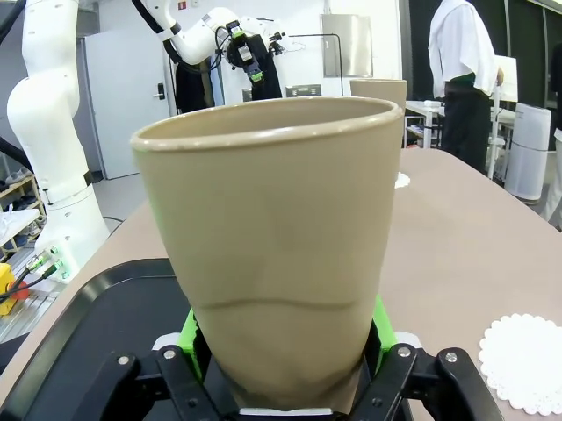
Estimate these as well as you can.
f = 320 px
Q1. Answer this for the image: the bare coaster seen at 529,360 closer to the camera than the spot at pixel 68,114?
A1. Yes.

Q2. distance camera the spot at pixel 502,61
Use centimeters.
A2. Roughly 201.3 centimeters.

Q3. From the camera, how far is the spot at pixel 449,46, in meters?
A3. It's 1.593 meters away.

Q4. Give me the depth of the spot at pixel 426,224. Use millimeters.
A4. 347 millimeters, roughly.

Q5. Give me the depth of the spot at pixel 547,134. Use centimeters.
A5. About 194.5 centimeters from the camera.

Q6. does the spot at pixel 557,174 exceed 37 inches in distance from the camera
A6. Yes.

